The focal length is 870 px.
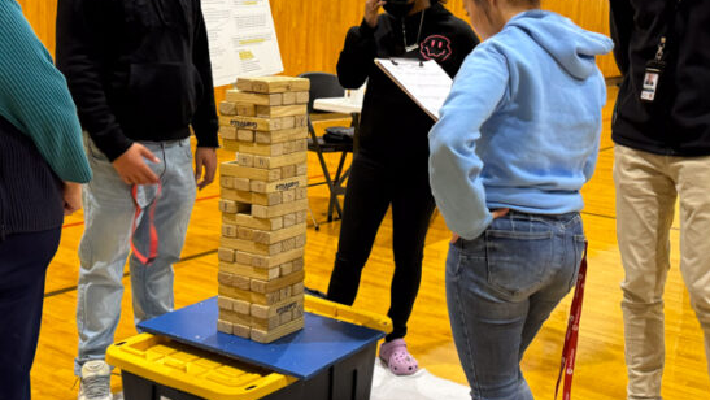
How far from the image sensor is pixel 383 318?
275 cm

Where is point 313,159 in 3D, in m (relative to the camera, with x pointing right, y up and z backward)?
(-0.37, 0.37, -7.81)

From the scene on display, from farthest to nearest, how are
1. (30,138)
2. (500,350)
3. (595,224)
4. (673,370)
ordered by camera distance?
(595,224)
(673,370)
(500,350)
(30,138)

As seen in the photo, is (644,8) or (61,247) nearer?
(644,8)

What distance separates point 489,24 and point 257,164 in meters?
0.81

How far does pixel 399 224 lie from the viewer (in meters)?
3.07

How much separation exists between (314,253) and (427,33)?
212 centimetres

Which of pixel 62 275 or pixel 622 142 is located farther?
pixel 62 275

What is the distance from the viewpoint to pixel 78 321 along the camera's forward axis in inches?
110

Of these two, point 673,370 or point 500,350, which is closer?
point 500,350

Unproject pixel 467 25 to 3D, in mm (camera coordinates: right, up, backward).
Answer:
(388, 601, -2979)

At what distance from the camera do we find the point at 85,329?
9.16ft

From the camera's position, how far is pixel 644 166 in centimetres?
263

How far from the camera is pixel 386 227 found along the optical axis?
5.48m

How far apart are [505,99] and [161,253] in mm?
1444

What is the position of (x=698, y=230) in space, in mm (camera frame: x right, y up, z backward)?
(987, -86, -2515)

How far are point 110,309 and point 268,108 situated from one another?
2.89 feet

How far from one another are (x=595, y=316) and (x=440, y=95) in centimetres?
179

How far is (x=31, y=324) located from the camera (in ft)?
5.14

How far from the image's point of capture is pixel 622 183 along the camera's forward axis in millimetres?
2680

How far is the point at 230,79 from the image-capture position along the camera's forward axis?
6205 millimetres

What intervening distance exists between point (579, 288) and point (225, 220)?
1035 mm

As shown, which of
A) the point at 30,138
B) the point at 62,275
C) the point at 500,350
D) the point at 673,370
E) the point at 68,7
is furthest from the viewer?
the point at 62,275
